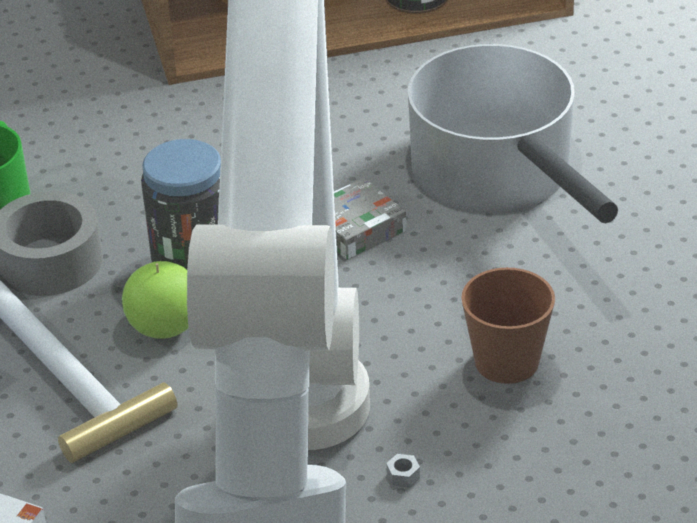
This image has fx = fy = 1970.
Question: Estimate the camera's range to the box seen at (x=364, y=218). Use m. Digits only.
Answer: 1.97

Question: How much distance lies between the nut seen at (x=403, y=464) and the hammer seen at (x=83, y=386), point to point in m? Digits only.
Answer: 0.30

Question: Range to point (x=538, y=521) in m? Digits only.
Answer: 1.68

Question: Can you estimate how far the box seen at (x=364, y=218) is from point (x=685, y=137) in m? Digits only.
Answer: 0.38

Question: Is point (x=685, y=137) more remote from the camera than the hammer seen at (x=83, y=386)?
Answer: Yes.

